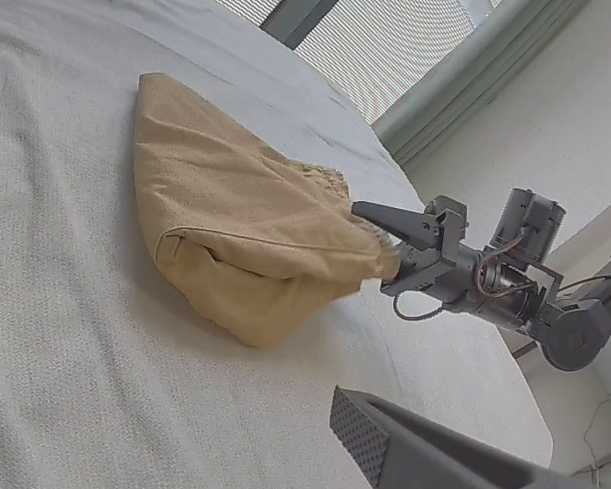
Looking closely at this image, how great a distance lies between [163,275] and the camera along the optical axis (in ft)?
0.859

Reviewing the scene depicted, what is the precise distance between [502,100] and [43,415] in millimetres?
2268

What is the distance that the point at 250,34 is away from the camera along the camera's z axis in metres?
1.044

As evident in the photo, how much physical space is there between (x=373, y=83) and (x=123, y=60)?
1.551m

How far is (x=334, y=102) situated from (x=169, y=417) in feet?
4.020

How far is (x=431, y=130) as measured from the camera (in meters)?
1.996

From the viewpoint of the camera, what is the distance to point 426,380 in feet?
1.702

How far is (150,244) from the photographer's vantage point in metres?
0.236

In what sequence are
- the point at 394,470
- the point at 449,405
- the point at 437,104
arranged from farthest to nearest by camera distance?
the point at 437,104, the point at 449,405, the point at 394,470

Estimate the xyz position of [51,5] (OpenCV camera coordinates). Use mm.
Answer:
(-256, -265, 328)

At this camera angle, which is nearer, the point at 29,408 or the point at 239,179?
the point at 29,408

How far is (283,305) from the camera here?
0.963ft

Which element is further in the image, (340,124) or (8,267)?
(340,124)

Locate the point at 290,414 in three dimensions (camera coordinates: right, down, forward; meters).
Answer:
(-0.005, 0.123, 0.292)

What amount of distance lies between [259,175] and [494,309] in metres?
0.273

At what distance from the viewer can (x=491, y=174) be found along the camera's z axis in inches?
78.88

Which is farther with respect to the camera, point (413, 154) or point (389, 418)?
point (413, 154)

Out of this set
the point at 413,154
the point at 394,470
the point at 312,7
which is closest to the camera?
the point at 394,470

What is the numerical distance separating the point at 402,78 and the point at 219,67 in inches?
55.29

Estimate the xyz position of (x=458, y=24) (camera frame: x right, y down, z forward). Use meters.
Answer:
(0.734, -0.916, 1.694)

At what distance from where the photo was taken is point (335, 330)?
1.347ft

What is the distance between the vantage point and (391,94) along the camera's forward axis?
1.855 meters

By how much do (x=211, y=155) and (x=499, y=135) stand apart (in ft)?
6.636
